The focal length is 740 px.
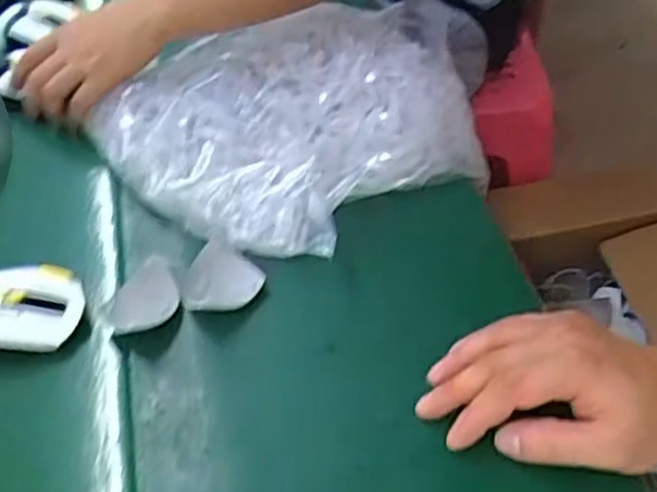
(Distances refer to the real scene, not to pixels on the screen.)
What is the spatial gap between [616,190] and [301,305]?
3.405 feet

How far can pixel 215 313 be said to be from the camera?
0.537m

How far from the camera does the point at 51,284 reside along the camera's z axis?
0.549 metres

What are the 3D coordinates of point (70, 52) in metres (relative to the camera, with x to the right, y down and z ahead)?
(-0.264, -0.198, 0.737)

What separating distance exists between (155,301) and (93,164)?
0.251 meters

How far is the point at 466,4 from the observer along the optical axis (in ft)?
2.998

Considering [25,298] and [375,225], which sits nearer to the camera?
[25,298]

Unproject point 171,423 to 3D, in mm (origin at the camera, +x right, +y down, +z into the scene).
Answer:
(-105, 118, 492)

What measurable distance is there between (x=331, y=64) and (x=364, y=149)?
121 mm

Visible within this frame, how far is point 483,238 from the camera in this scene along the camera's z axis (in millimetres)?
631

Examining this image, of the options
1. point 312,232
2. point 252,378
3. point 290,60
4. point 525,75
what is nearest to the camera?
point 252,378

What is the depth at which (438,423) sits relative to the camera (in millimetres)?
480

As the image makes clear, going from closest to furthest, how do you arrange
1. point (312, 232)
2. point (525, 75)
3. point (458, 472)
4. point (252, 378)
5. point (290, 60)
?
point (458, 472) < point (252, 378) < point (312, 232) < point (290, 60) < point (525, 75)

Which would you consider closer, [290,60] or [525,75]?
[290,60]

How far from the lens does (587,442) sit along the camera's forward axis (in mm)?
437

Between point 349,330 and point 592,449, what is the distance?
0.181 meters

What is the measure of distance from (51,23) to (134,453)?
51.2cm

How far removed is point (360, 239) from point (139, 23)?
0.328 m

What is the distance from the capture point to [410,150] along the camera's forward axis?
61.1 cm

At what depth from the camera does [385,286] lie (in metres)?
0.578

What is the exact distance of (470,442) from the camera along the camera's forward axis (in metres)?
0.461

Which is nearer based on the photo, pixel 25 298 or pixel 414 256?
pixel 25 298

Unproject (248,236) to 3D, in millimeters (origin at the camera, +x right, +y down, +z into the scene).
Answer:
(-63, -8, 575)
